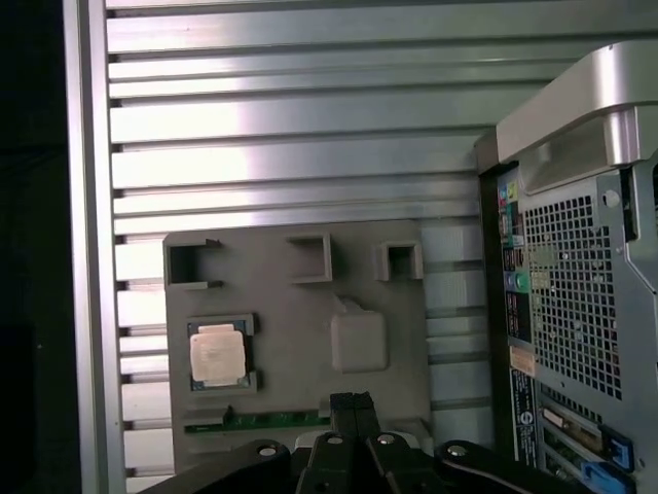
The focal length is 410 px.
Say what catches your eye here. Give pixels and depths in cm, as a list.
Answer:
- cpu (219, 356): 32.8 cm

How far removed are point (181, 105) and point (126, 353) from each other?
22.0 cm

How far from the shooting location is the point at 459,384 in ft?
1.158

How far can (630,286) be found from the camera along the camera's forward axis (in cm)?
20.0

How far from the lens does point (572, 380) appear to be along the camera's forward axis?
0.826 ft

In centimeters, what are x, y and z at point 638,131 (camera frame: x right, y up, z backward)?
(14.8, 5.7, -19.1)

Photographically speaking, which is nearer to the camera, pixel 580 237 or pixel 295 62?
pixel 580 237

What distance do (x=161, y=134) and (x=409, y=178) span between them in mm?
220

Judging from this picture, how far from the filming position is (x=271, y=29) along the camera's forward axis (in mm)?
359

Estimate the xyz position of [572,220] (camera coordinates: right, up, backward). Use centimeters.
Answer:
(14.8, 1.8, -24.4)

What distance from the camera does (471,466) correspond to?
10.0 centimetres

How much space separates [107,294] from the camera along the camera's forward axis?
349 mm

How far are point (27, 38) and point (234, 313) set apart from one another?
1329mm

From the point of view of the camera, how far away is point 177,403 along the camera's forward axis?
13.42 inches

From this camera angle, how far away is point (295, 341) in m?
0.345

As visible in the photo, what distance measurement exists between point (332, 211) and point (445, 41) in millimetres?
183

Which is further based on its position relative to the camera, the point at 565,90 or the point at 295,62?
the point at 295,62

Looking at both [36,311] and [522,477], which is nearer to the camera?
[522,477]
